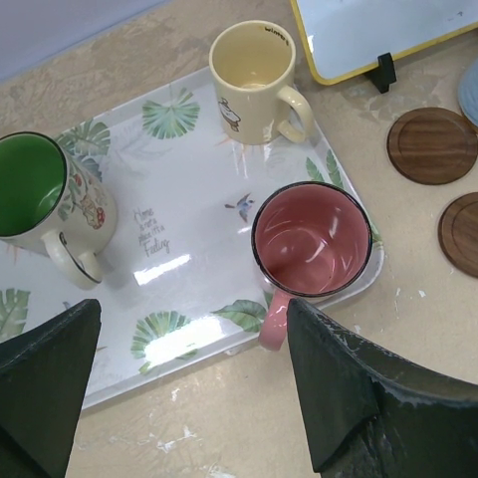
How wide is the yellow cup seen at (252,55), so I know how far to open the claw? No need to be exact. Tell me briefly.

The yellow cup seen at (252,55): about 7cm.

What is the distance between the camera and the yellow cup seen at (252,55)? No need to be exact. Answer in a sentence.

I'd say 40cm.

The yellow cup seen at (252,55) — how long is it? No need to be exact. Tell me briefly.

12cm.

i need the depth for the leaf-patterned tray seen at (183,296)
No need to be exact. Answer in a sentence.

The depth is 40cm.

